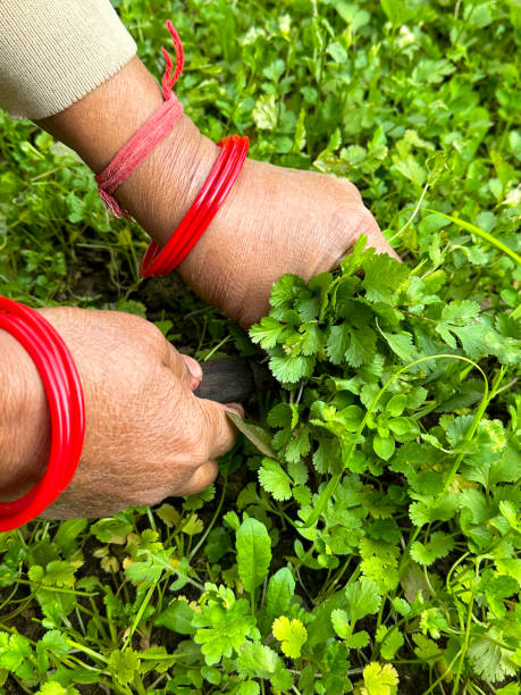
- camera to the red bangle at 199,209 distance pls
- 41.0 cm
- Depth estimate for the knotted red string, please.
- 40.8 cm
